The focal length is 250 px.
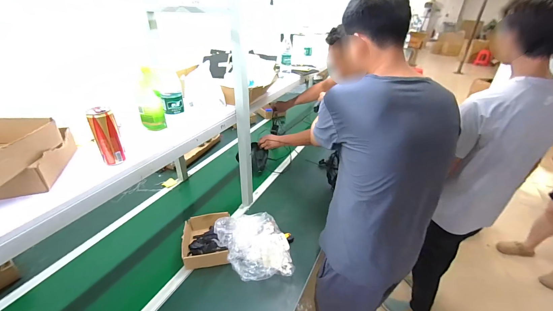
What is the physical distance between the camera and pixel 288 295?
89.3 centimetres

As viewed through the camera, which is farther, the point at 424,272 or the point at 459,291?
the point at 459,291

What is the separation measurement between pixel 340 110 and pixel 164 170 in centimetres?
118.2

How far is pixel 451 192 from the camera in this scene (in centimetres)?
107.5

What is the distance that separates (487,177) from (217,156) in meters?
1.394

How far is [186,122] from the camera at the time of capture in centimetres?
107.9

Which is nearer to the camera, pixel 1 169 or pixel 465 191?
pixel 1 169

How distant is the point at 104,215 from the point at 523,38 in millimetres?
1835

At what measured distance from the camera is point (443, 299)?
70.74 inches

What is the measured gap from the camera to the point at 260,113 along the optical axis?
229.3cm

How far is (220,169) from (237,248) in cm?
82.9

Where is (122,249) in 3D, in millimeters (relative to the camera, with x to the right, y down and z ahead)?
(-713, 437, 1176)

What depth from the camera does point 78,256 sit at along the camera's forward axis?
3.353 feet

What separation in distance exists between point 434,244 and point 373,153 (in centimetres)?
84.4

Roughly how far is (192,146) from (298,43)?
5.031ft

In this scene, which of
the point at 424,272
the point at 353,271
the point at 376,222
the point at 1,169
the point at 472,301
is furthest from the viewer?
the point at 472,301

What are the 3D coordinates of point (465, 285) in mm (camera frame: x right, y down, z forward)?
(1372, 942, 1846)

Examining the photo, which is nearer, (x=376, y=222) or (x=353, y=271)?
(x=376, y=222)

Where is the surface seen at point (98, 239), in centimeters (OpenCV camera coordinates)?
(-76.8, 36.4, 109.7)

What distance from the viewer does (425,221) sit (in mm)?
814

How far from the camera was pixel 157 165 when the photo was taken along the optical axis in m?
0.749

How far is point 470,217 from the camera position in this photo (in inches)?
43.69

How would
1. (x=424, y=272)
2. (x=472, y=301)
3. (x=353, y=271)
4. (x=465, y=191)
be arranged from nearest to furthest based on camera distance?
(x=353, y=271) < (x=465, y=191) < (x=424, y=272) < (x=472, y=301)
